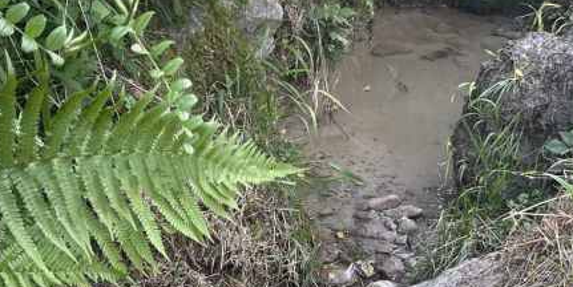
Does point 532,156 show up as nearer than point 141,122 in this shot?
No

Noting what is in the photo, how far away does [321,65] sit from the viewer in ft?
13.1

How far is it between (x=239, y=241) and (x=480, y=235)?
864 millimetres

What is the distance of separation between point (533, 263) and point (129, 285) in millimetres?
1208

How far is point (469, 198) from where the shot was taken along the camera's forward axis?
11.4 ft

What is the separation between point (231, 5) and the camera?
3422 millimetres

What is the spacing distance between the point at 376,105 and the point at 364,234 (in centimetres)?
99

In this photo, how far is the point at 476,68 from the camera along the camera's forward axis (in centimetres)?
472

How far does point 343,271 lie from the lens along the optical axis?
3.28m

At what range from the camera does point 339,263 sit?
3336 mm

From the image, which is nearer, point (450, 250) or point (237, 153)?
point (237, 153)

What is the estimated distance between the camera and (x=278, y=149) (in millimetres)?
3557

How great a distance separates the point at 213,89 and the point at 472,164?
3.63 ft

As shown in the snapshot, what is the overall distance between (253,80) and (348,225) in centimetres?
69

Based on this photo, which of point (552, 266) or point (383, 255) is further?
point (383, 255)

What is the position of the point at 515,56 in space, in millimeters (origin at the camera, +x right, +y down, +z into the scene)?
(936, -358, 3551)

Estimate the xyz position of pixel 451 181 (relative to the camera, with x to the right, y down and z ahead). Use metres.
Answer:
(0.73, 0.17, 3.83)

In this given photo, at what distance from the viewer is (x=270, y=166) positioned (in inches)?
83.0

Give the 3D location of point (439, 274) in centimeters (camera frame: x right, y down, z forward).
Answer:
(53, 45, 299)

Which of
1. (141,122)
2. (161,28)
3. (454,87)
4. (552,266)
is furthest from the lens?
(454,87)

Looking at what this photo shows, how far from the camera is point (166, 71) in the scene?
8.52 feet

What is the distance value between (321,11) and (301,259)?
1.22 meters

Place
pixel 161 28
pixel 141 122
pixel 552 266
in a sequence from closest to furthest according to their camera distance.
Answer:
pixel 141 122 < pixel 552 266 < pixel 161 28
